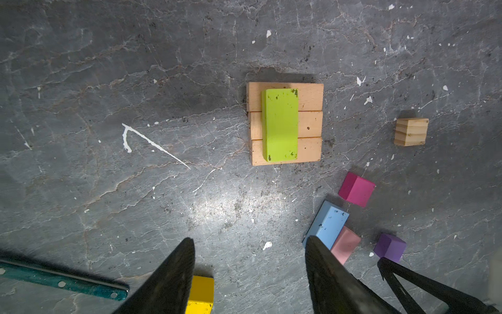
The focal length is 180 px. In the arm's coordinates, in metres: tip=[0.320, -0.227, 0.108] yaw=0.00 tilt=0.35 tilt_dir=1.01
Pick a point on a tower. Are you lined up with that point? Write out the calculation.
Tower: at (284, 123)
Going straight down, the gripper lands at: (231, 183)
Offset right in the picture ≈ 0.045 m
Offset up in the picture ≈ 0.060 m
Picture right, in the arm's axes = (cos(yaw), sin(yaw)) = (cos(0.00), sin(0.00)) = (1.000, 0.000)
Picture up, in the arm's axes = (-sin(yaw), cos(yaw)) = (0.000, 1.000)
Move = offset right · picture right + offset up · picture up = 0.045 · (1.000, 0.000) + 0.060 · (0.000, 1.000) = (0.045, 0.060) m
Goal = tip + move = (0.320, -0.227) + (0.045, 0.060) = (0.365, -0.167) m
Distance to move = √(0.045² + 0.060²) = 0.075 m
Lined up (within 0.02 m)? 0.075 ≥ 0.02, so no
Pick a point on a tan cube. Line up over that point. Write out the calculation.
Tan cube: at (410, 131)
Going straight down, the gripper lands at: (231, 183)
Offset right in the picture ≈ 0.208 m
Offset up in the picture ≈ 0.049 m
Picture right, in the arm's axes = (cos(yaw), sin(yaw)) = (cos(0.00), sin(0.00)) = (1.000, 0.000)
Picture up, in the arm's axes = (-sin(yaw), cos(yaw)) = (0.000, 1.000)
Move = offset right · picture right + offset up · picture up = 0.208 · (1.000, 0.000) + 0.049 · (0.000, 1.000) = (0.208, 0.049) m
Goal = tip + move = (0.320, -0.227) + (0.208, 0.049) = (0.528, -0.178) m
Distance to move = √(0.208² + 0.049²) = 0.214 m
Lined up already (within 0.02 m)? 0.214 ≥ 0.02, so no
